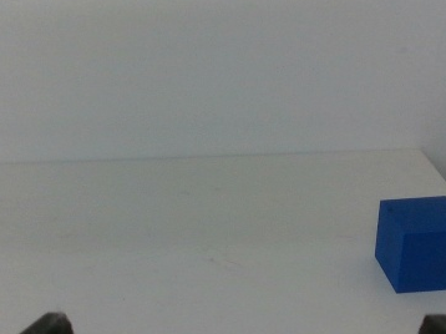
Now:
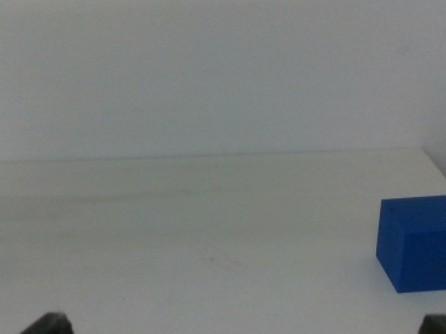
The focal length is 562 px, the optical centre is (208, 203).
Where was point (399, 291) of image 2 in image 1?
[398, 291]
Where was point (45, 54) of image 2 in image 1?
[45, 55]
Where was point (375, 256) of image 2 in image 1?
[374, 256]
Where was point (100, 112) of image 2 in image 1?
[100, 114]
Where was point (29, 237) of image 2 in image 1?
[29, 238]
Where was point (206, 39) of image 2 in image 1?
[205, 40]
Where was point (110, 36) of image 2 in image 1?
[110, 38]
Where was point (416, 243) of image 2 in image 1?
[415, 244]
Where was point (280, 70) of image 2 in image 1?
[280, 71]
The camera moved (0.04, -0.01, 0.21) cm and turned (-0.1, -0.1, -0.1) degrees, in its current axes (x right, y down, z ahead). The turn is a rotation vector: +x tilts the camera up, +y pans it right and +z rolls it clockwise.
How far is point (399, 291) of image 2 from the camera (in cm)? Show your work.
Same point in image 1: (398, 291)
Lens distortion: small
Without the rotation = (398, 291) rotated by (0.1, 0.1, 0.1) degrees = (399, 290)
Disparity in y = 290 - 291 = -1 px, too small to triangulate
Estimated depth ≈ 39.8 cm
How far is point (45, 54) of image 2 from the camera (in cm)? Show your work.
Same point in image 1: (45, 55)
Lens distortion: small
Without the rotation = (45, 55) rotated by (0.1, 0.1, 0.1) degrees = (46, 54)
Disparity in x = 46 - 45 = 1 px, too small to triangulate
Estimated depth ≈ 60.9 cm
